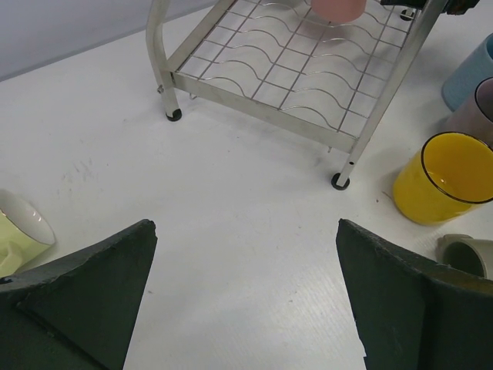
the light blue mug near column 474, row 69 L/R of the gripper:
right
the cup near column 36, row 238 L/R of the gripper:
left
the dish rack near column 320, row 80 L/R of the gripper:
right
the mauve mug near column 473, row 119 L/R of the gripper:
right
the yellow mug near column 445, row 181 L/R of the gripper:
right
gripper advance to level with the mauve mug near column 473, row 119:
0.215 meters
